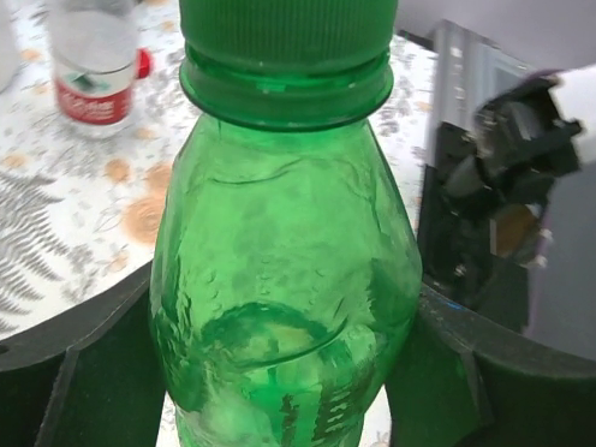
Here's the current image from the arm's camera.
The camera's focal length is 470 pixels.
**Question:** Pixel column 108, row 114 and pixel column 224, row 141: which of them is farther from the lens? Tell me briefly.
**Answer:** Pixel column 108, row 114 is deeper.

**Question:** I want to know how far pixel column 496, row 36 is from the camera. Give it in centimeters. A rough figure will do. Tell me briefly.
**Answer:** Depth: 66 centimetres.

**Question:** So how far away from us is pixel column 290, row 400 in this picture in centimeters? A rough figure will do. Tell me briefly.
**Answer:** About 9 centimetres.

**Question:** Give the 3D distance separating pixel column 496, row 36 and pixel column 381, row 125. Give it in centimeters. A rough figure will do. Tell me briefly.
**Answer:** Approximately 28 centimetres.

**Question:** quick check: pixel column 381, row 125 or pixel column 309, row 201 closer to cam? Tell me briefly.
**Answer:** Pixel column 309, row 201 sits closer.

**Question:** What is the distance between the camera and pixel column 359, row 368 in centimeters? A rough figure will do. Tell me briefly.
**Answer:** Somewhere near 9 centimetres.

